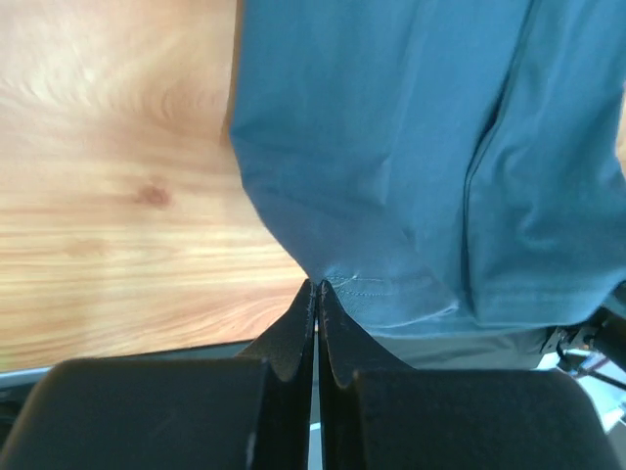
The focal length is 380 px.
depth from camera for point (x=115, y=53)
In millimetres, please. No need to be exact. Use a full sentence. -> The photo places point (x=115, y=53) at a depth of 161 mm.
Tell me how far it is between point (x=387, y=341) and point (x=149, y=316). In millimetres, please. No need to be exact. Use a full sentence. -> The real-world distance between point (x=387, y=341) and point (x=149, y=316) is approximately 196 mm.
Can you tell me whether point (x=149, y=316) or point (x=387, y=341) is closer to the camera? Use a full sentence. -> Between point (x=149, y=316) and point (x=387, y=341), the one closer to the camera is point (x=149, y=316).
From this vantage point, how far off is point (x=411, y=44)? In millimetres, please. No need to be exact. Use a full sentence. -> From the viewpoint of this photo, point (x=411, y=44) is 200 mm away.
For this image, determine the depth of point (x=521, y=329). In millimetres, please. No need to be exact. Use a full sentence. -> Seen from the camera, point (x=521, y=329) lies at a depth of 410 mm.
